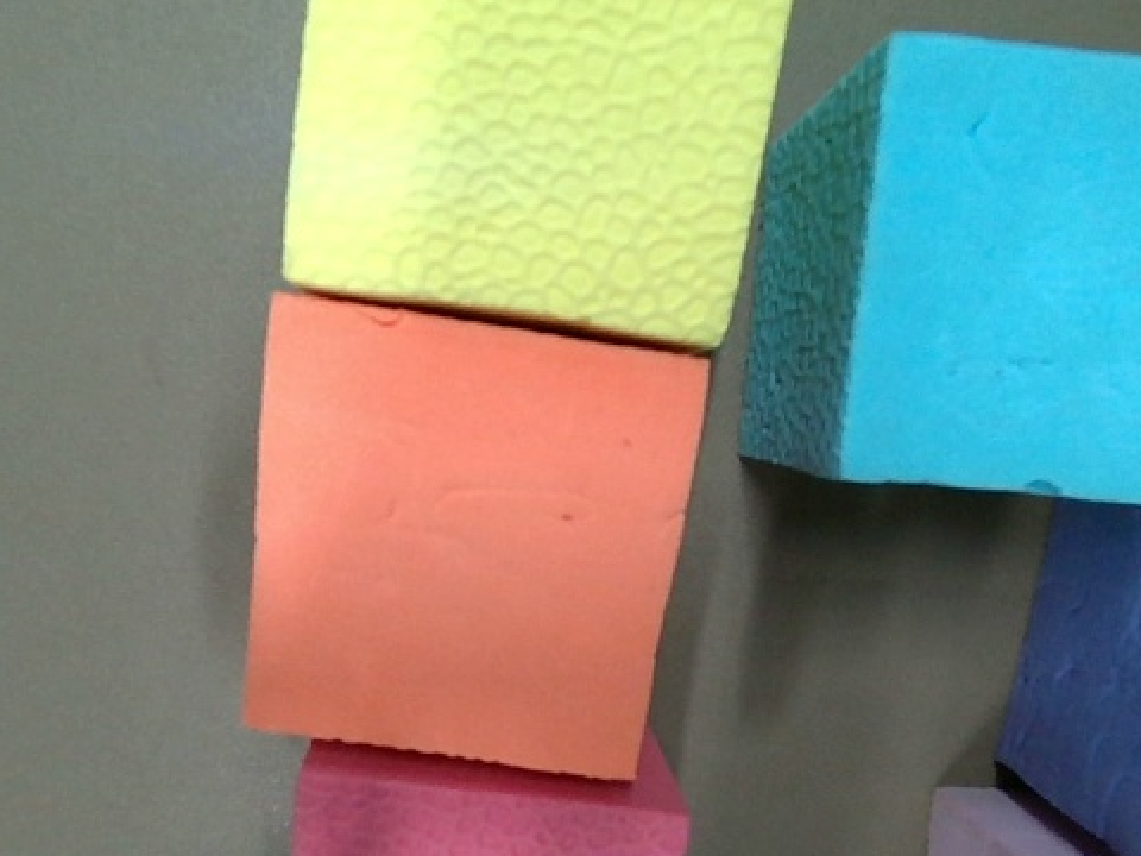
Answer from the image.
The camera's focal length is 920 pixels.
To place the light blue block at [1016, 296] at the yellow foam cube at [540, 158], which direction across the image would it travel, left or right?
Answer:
left
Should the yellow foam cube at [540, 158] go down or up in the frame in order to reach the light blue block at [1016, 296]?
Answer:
down
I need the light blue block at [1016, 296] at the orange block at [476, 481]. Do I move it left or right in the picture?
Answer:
left
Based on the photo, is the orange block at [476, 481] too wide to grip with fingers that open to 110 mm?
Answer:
no
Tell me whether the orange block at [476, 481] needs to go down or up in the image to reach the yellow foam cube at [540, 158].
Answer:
up
